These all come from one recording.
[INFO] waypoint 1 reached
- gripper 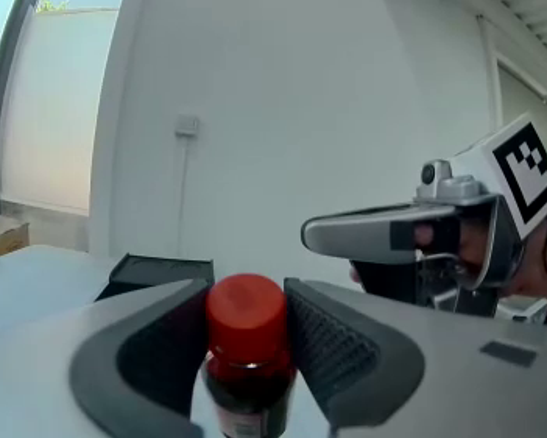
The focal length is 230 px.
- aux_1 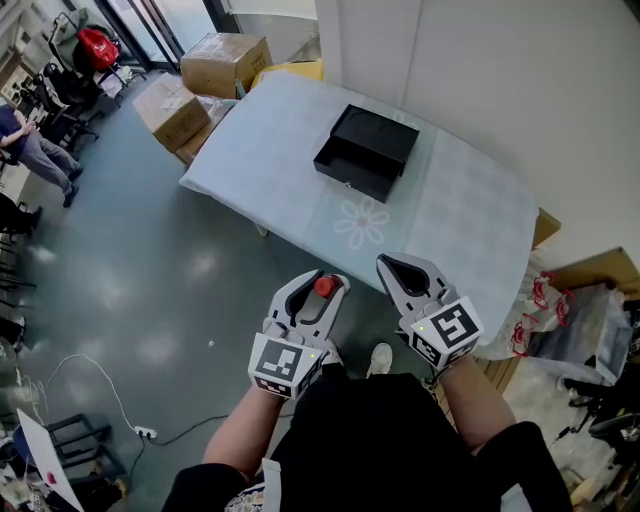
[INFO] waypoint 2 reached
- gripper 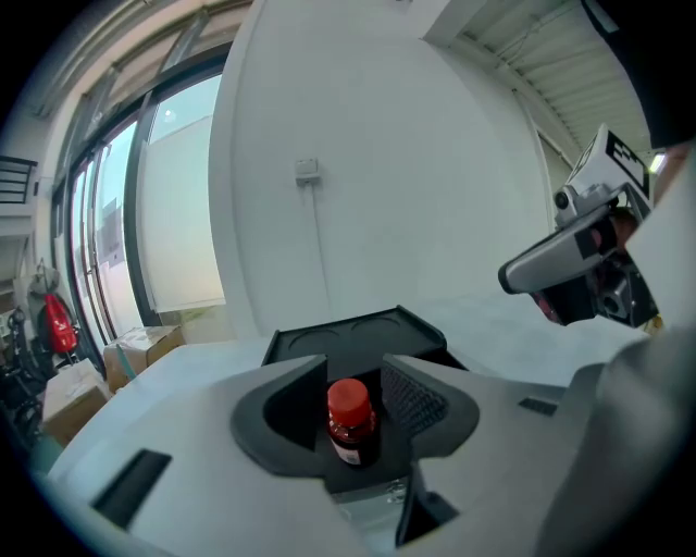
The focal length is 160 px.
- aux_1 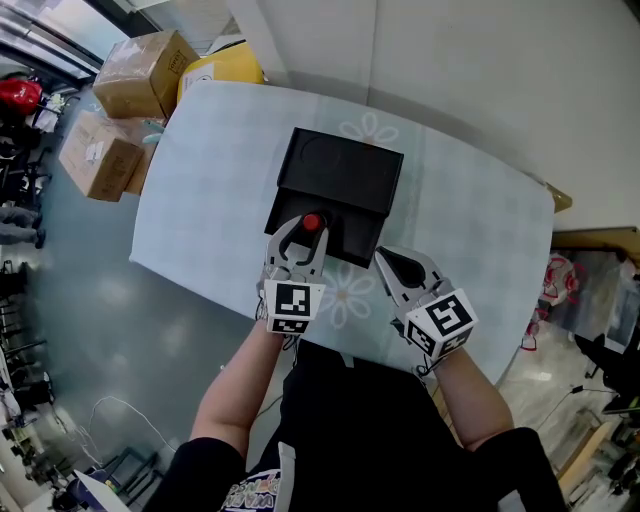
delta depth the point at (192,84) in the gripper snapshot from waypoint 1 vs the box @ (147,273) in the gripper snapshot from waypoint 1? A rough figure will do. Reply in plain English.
It's 10 in farther away.
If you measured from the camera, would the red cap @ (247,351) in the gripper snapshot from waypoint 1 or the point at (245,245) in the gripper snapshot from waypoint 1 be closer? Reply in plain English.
The red cap @ (247,351) in the gripper snapshot from waypoint 1 is nearer.
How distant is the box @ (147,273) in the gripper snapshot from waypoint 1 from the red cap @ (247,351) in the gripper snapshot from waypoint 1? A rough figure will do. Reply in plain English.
I get 22 in.
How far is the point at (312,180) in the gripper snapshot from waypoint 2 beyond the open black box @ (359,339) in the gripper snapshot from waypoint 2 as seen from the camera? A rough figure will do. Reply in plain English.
11 in more distance.
